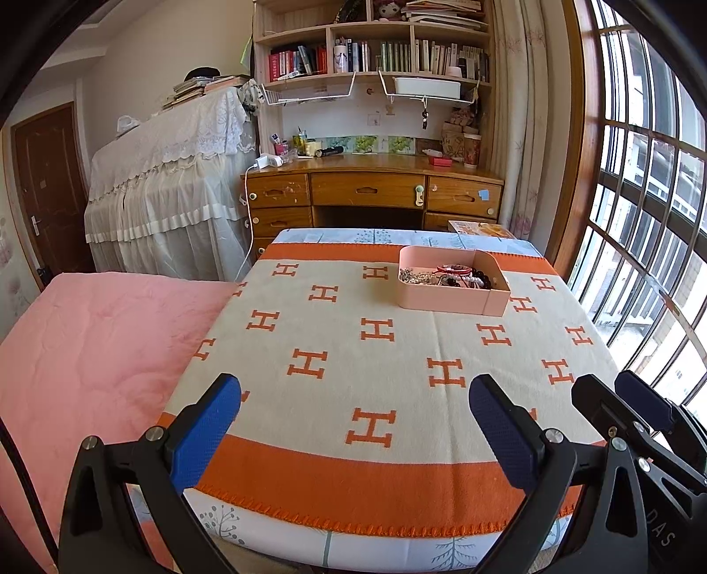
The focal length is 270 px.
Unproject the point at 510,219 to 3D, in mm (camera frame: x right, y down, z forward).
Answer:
(700, -356, 1019)

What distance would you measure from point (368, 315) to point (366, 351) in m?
0.072

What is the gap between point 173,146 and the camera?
107.0 cm

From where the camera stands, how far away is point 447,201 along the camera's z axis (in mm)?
1048

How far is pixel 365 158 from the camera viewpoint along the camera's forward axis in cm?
123.8

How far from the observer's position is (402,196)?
42.40 inches

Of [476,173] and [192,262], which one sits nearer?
[476,173]

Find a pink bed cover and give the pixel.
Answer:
[97, 353]

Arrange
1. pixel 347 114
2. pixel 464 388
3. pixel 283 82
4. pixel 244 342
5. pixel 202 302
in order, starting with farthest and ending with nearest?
pixel 347 114 → pixel 283 82 → pixel 202 302 → pixel 244 342 → pixel 464 388

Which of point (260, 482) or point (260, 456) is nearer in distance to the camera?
point (260, 482)

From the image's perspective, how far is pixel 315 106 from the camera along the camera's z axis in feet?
4.272

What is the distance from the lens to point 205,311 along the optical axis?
637 mm

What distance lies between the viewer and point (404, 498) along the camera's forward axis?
0.199m

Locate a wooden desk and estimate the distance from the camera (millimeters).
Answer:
(371, 190), 1083 millimeters

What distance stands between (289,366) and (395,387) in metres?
0.136

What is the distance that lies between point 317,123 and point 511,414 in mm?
1713

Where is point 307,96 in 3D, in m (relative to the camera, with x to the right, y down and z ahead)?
(-0.254, -1.177, 1.234)

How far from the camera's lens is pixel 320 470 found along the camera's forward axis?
226 millimetres

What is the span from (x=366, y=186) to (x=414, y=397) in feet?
3.224

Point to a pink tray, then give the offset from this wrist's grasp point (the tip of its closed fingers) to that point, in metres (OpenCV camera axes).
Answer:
[446,300], offset (0.144, -0.033, 0.263)
